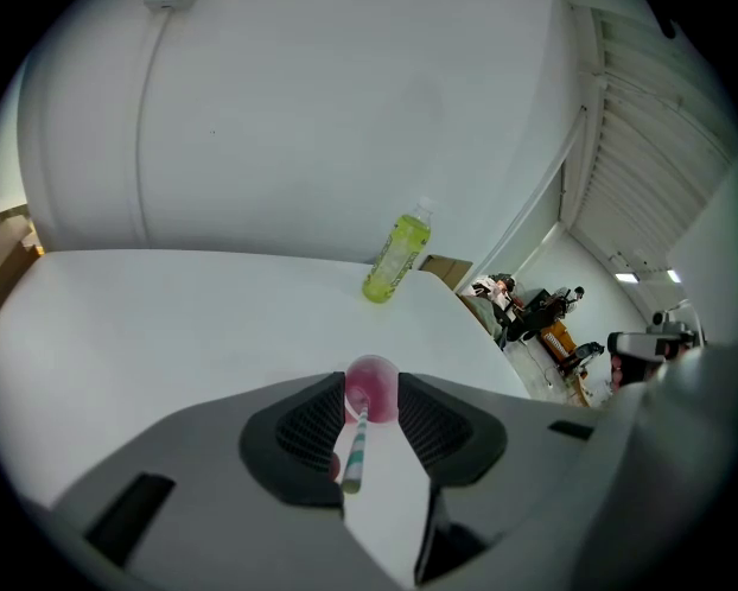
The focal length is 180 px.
The camera is separated from pixel (485, 302) by fifty-one inches.
Pixel (369, 450) and pixel (307, 132) are twenty-one inches apart.
Comparing pixel (517, 245) with pixel (369, 450), the object at greater depth is pixel (517, 245).
